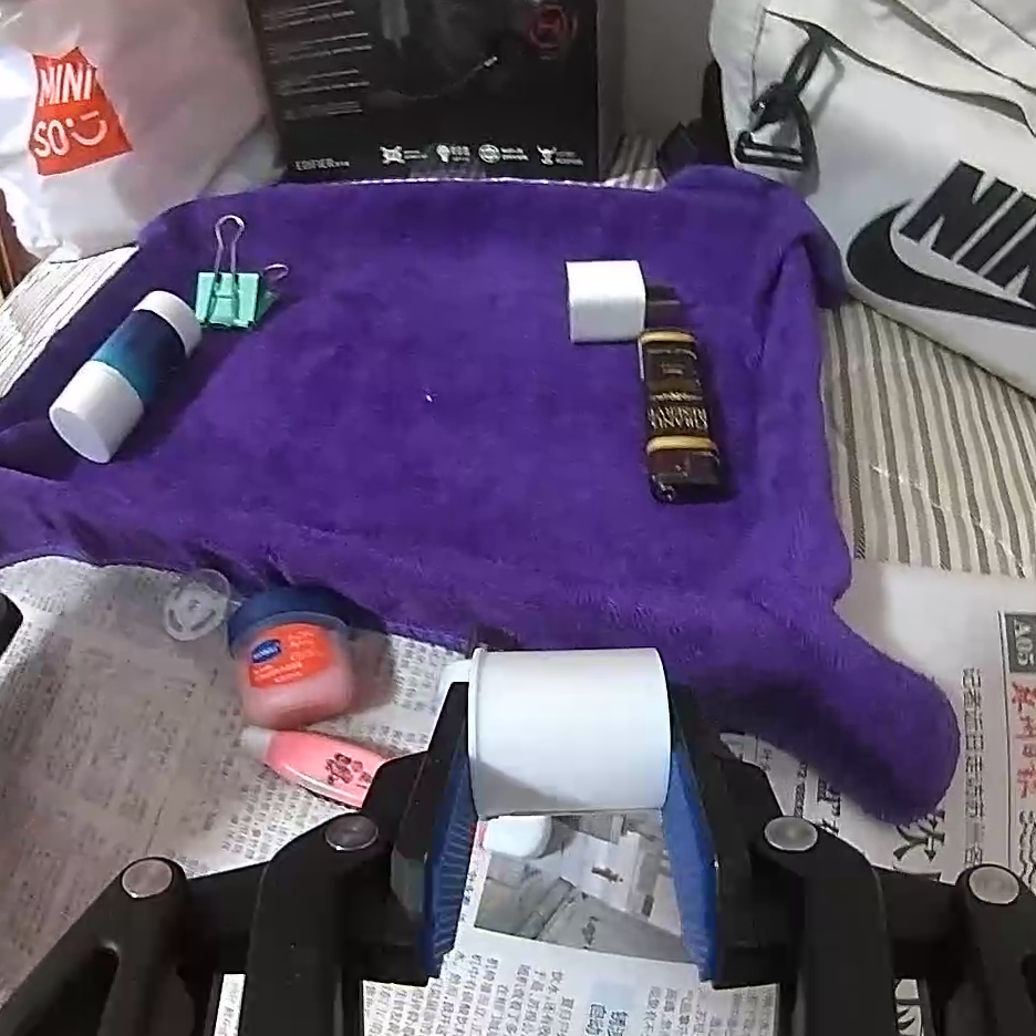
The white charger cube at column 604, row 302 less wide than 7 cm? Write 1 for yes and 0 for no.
1

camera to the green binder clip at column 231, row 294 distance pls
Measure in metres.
0.278 m.

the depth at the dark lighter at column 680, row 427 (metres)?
Around 0.220 m.

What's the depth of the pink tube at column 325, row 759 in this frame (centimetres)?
16.2 cm or so.

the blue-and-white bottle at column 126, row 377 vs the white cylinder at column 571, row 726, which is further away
It's the blue-and-white bottle.

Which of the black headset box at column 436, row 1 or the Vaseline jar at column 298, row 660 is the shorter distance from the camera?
The Vaseline jar is the nearer one.

